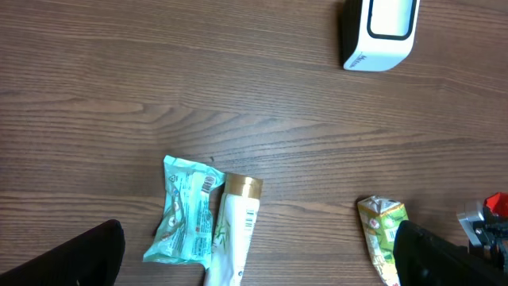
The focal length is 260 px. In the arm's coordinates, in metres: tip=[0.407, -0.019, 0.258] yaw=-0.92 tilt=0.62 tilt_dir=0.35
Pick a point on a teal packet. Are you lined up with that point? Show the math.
Teal packet: at (180, 246)
Going straight down, the gripper lands at: (214, 194)
Offset right in the image: about -0.039 m
Offset up in the image: about -0.060 m
Image right, in the arm's axes = (cos(yaw), sin(yaw)) = (cos(-0.92), sin(-0.92)) = (0.606, -0.796)
Image up, in the arm's axes = (-sin(yaw), cos(yaw)) = (0.796, 0.606)
Move = offset right * image right + offset up * image up = -0.039 * (0.606, -0.796) + (-0.060) * (0.796, 0.606) = (-0.071, -0.005) m
New position = tip + move = (0.407, -0.019) + (-0.071, -0.005) = (0.336, -0.024) m
Distance to move = sqrt((-0.071)^2 + (-0.005)^2) = 0.071 m
Lined up (within 0.02 m)? 0.071 >= 0.02, so no
